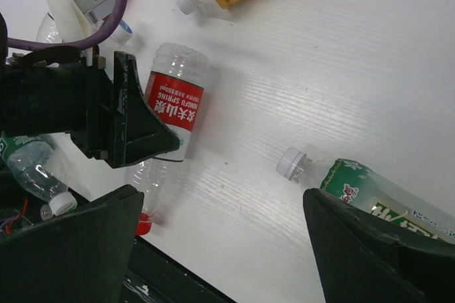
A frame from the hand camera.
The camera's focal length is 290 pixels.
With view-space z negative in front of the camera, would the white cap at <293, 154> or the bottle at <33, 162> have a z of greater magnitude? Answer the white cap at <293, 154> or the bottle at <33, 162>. The bottle.
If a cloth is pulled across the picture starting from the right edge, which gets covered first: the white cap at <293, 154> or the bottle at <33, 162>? The white cap.
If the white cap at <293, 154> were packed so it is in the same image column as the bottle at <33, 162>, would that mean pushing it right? No.
